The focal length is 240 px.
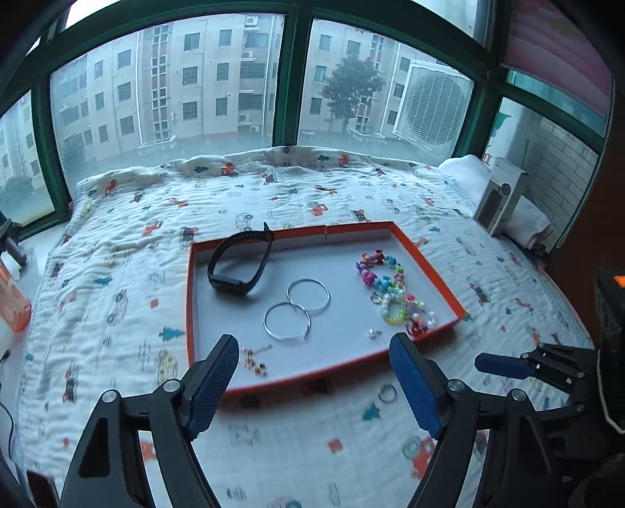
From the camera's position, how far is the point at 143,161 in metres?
0.40

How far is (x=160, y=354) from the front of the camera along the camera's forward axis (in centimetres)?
20.0

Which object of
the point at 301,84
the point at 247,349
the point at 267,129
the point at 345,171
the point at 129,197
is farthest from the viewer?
the point at 345,171

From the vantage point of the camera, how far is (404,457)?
156 mm

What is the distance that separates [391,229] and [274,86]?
0.39 meters

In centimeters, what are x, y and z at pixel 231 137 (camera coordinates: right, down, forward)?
(-18.4, -30.0, 45.6)

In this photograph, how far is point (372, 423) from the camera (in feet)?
0.60

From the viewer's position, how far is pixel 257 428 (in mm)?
169

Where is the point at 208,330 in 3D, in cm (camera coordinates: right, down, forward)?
(-10.9, 6.1, 22.7)

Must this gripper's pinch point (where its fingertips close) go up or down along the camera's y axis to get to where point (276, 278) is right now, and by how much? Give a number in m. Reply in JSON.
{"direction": "up", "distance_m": 0.027}

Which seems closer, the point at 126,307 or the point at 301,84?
the point at 126,307

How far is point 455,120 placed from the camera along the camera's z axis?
1.868 feet

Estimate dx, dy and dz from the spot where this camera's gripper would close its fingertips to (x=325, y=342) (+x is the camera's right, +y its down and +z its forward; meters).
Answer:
(0.012, 0.038, 0.107)

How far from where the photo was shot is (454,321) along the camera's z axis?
236 millimetres

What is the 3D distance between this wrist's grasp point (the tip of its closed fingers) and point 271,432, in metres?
0.11

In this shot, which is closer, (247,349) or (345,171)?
(247,349)

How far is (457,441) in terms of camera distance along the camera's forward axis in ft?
0.15

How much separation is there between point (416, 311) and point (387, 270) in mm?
74

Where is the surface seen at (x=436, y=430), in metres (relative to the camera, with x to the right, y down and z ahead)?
(0.040, 0.051, 0.057)

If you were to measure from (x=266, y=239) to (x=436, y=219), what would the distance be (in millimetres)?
360

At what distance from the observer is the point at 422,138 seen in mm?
600

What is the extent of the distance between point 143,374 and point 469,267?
0.49 meters

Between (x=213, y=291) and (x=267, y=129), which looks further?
(x=267, y=129)

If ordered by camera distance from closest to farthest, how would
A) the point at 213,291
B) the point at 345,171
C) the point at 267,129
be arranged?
the point at 213,291, the point at 267,129, the point at 345,171

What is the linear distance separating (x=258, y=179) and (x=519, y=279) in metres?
0.58

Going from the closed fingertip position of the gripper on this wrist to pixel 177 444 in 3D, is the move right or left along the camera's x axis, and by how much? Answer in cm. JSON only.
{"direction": "left", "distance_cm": 3.7}

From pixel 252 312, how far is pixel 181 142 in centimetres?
43.3
